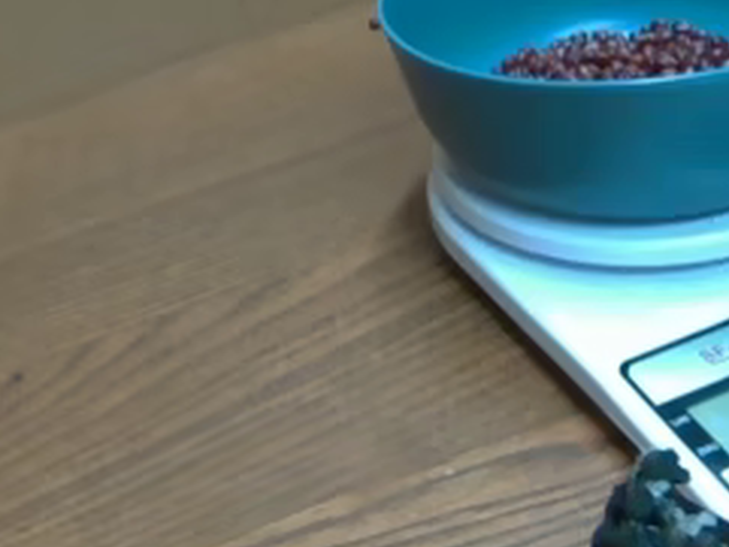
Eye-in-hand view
### At what distance from the camera does point (319, 25) appear?
608 mm.

### How far is point (319, 89) from where the picture was taken?
539 mm.

### Work out whether point (700, 406) or point (62, 98) is the more distant one.
Point (62, 98).

### Point (403, 291) vs point (264, 539): is the first one nearer the camera? Answer yes or no.
No.

### From where this photo was taken, how far away is point (95, 527)?
316 mm.

### Measure the straight-line distance from point (264, 539) to point (95, 527).
57 mm.

